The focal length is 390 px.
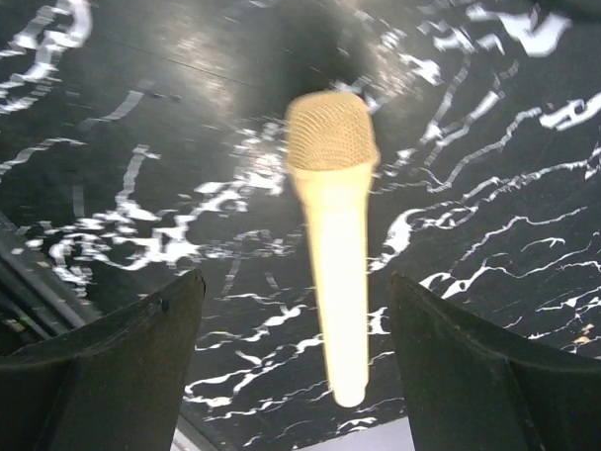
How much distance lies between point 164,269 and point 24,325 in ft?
0.417

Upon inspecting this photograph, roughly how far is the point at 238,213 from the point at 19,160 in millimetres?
143

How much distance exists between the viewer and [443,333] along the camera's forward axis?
8.9 cm

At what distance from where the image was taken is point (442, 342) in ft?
0.297

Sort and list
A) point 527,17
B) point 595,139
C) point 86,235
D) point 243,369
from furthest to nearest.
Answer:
point 243,369, point 86,235, point 595,139, point 527,17

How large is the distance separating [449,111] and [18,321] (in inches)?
13.44

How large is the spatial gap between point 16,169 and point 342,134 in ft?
0.690

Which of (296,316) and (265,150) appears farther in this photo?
(296,316)

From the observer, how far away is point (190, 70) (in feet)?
0.701

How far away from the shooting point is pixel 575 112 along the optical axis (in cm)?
21.8

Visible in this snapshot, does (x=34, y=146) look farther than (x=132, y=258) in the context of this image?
No

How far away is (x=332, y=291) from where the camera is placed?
0.250 m

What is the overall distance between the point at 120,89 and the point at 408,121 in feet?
0.547

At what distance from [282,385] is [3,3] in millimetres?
320

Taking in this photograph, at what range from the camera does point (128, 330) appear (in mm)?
86

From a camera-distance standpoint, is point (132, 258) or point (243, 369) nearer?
point (132, 258)

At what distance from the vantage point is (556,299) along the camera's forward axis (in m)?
0.281

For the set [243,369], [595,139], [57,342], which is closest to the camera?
[57,342]

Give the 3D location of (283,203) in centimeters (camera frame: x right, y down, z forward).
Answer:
(-1.1, -1.4, 25.1)

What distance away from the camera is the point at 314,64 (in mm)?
210

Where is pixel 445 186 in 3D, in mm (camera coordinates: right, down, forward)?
(90, -24, 242)

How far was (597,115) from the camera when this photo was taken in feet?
0.716

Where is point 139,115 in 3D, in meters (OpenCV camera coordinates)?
(-0.095, -0.065, 0.227)
